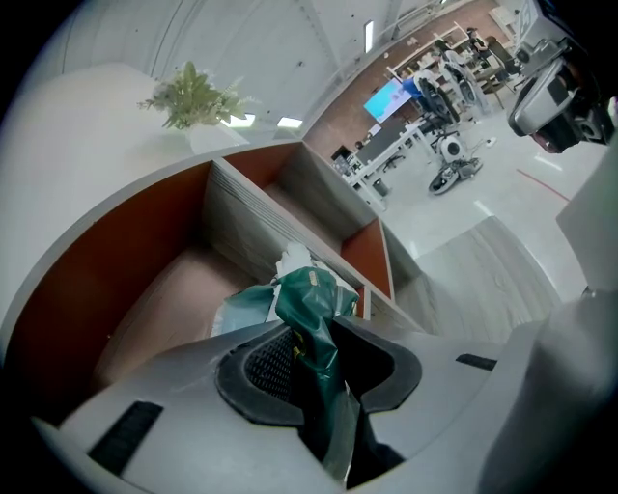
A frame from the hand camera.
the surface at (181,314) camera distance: 130 mm
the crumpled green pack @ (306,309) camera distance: 99 mm
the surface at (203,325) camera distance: 141 mm
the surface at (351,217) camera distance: 384 mm
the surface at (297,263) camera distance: 131 mm
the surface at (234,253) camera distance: 186 mm
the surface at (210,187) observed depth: 125 mm
